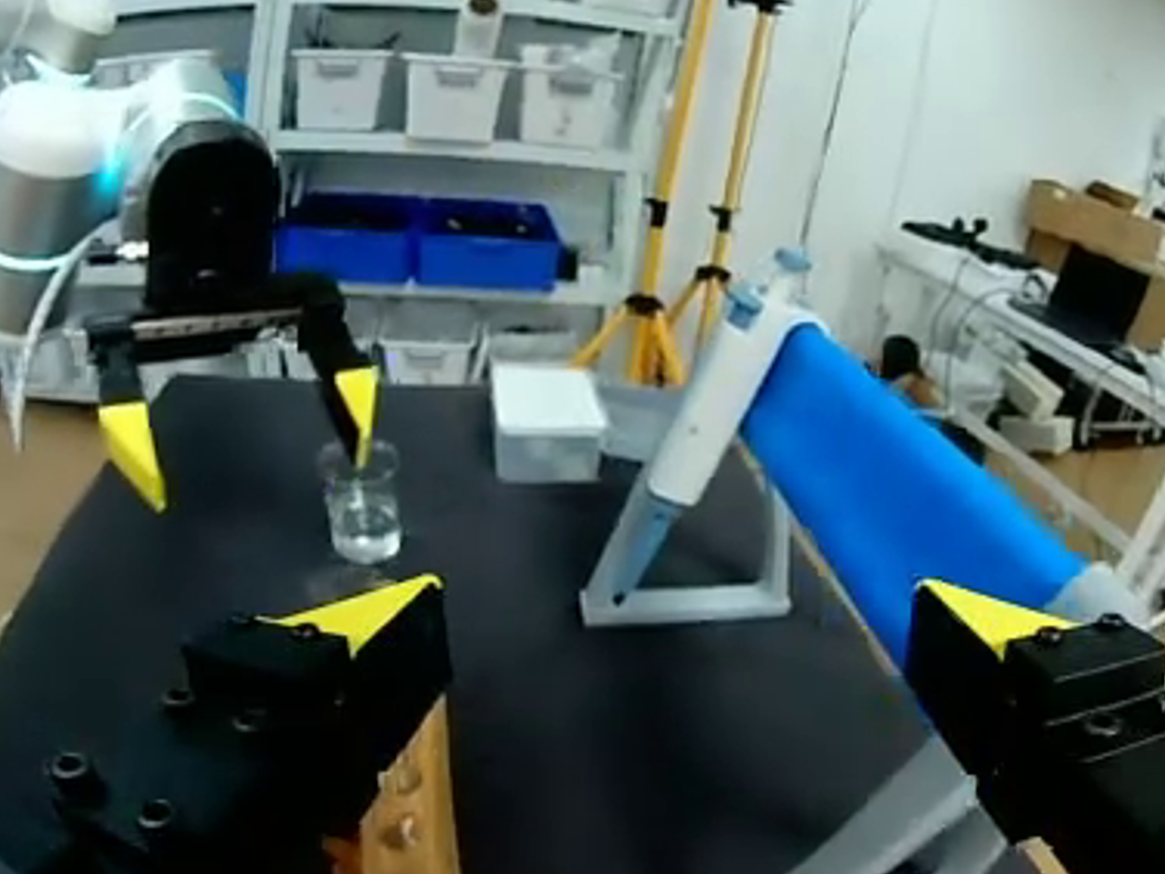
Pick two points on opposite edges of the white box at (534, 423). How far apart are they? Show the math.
Actual size ≈ 10.6 cm
Edge pixels: (494, 423), (605, 423)
Apparent size = 605 - 494 = 111 px
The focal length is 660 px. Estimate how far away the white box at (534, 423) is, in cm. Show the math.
Distance = focal length · actual size / apparent size = 660 · 10.6 / 111 = 63.0 cm
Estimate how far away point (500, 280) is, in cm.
182.1
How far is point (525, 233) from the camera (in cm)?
210.6
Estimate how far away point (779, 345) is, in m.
0.326
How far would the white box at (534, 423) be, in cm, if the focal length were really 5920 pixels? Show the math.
Distance = focal length · actual size / apparent size = 5920 · 10.6 / 111 = 565.3 cm
